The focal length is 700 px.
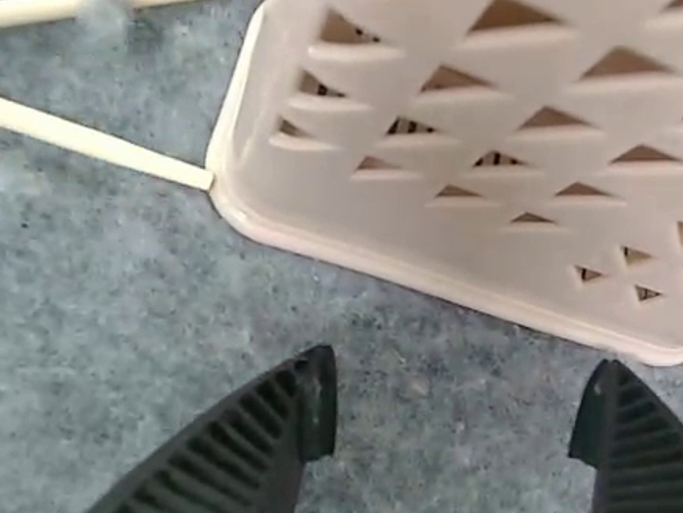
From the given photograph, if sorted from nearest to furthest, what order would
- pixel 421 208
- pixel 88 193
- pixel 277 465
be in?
1. pixel 277 465
2. pixel 421 208
3. pixel 88 193

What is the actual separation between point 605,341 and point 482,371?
0.04 meters

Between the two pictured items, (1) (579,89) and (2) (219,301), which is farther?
(2) (219,301)

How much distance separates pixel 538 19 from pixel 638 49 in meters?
0.01

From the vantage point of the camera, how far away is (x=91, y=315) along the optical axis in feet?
0.49

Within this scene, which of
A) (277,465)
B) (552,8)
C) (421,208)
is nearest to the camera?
(552,8)

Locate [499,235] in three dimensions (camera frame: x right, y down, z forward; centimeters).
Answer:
(3.1, -0.4, 13.7)

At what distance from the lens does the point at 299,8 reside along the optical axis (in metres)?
0.09

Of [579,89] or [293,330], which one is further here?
[293,330]

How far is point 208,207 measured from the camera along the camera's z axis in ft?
0.53

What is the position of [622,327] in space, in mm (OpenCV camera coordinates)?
(70, 18, 171)

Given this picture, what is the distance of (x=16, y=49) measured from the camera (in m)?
0.16

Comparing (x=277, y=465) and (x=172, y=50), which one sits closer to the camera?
(x=277, y=465)

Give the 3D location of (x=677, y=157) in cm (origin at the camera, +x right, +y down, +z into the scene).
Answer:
(4.8, -1.4, 9.8)

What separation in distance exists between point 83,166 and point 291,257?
4.9cm

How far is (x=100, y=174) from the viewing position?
0.16m

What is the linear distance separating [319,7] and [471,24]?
19mm

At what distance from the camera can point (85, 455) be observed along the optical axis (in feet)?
0.47

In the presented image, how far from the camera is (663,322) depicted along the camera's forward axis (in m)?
0.16

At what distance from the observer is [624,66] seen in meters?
0.09

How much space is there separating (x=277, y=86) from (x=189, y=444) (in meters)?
0.05

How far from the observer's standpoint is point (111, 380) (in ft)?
0.49

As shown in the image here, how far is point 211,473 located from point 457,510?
80mm
